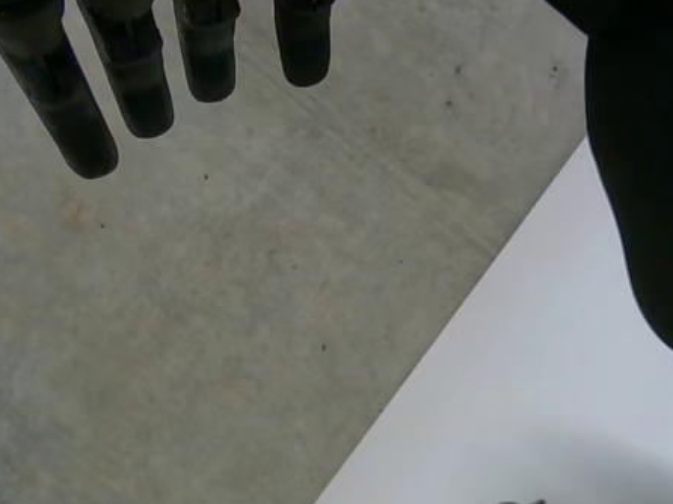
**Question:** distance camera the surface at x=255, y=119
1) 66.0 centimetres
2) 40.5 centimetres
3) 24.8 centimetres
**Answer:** 1

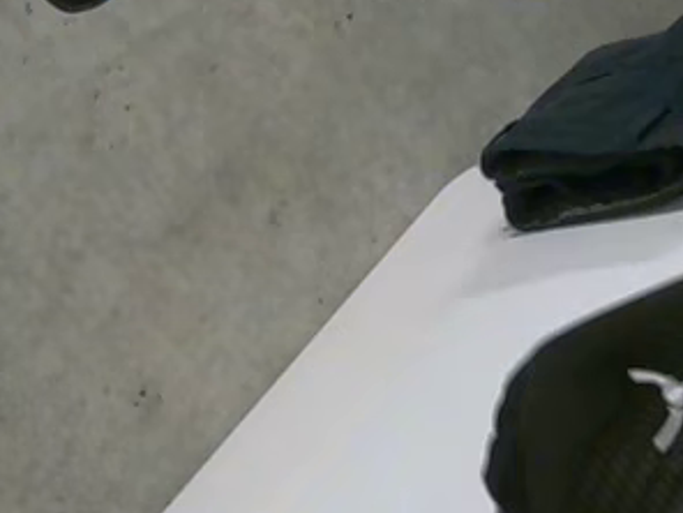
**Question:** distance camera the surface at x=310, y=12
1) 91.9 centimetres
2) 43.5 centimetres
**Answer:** 1

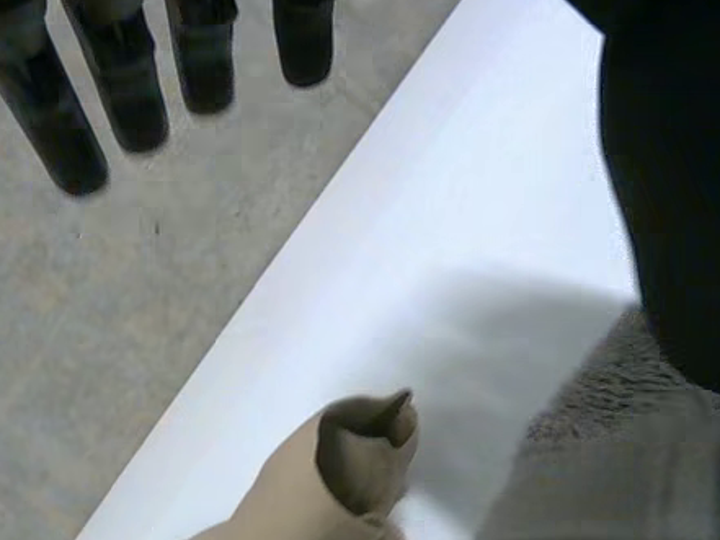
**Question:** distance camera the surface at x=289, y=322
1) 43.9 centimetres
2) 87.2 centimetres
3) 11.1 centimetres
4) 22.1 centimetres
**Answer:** 1

